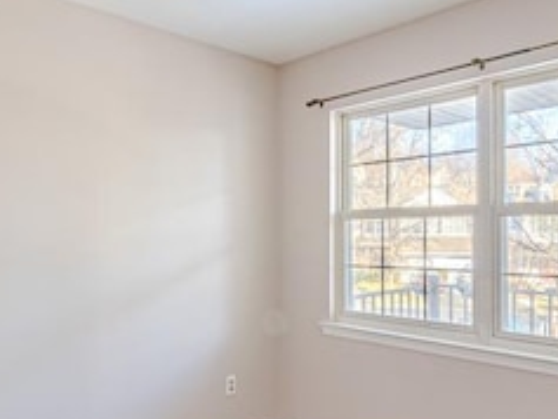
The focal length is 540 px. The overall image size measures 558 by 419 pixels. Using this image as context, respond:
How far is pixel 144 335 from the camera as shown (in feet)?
9.60

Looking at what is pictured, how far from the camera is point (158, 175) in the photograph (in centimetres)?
304

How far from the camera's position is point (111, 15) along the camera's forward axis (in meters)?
2.86

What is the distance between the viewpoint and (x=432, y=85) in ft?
9.85

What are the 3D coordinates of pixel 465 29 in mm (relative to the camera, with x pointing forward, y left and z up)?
(2857, -923, 900)

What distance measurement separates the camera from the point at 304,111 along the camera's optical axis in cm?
363

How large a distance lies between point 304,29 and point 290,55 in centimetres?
44

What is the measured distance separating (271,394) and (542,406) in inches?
69.1

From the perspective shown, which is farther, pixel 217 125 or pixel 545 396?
pixel 217 125

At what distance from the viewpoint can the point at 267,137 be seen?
12.1 feet

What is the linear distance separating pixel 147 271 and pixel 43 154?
838 millimetres

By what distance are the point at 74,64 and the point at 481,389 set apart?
2.59 m

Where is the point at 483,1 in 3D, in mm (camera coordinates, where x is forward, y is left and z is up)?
(2796, -992, 1016)

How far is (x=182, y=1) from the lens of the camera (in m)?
2.75

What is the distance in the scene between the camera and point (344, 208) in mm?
3502

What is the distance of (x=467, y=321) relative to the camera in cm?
288

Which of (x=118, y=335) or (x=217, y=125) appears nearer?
(x=118, y=335)

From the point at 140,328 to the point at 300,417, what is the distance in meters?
1.32

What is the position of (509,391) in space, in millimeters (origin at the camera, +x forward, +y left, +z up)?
(2584, -1074, -872)

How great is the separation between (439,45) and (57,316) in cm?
241
